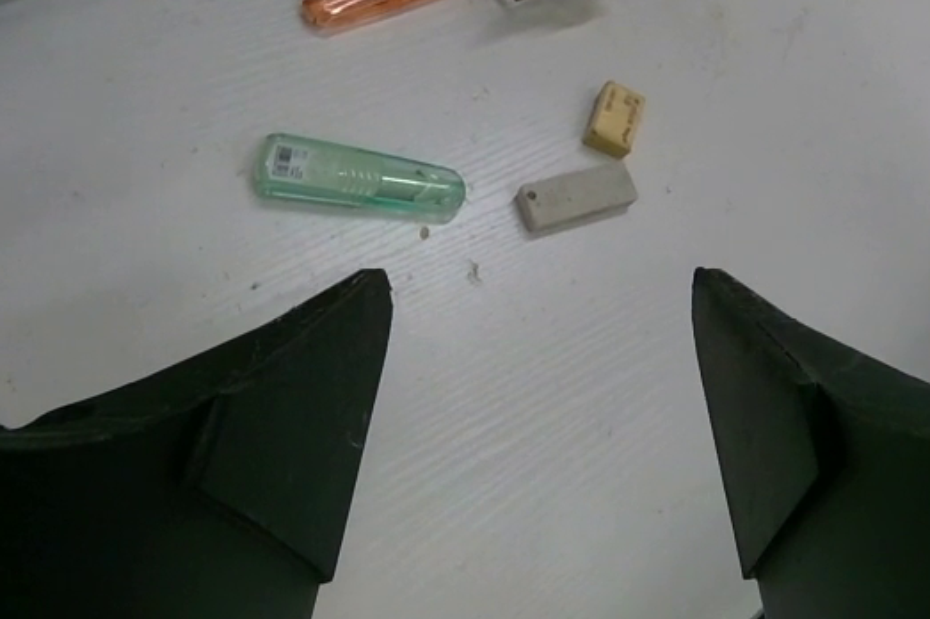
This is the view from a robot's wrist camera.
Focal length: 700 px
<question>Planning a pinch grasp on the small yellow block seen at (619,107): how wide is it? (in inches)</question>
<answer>I'd put it at 0.9 in.</answer>
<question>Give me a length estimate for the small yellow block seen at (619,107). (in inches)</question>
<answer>around 1.3 in</answer>
